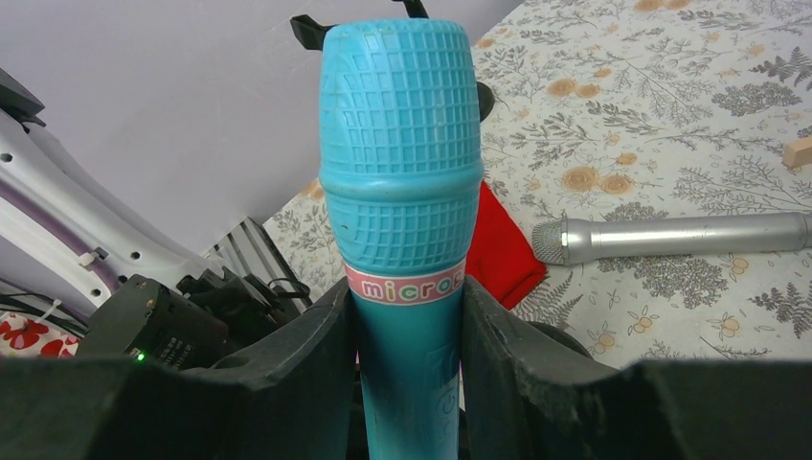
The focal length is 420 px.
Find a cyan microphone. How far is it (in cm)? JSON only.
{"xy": [398, 104], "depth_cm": 8.9}
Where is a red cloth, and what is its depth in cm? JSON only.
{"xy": [503, 265], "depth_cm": 43.1}
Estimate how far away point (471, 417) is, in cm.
10.6
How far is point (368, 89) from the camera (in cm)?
8.9
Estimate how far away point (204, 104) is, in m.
0.613
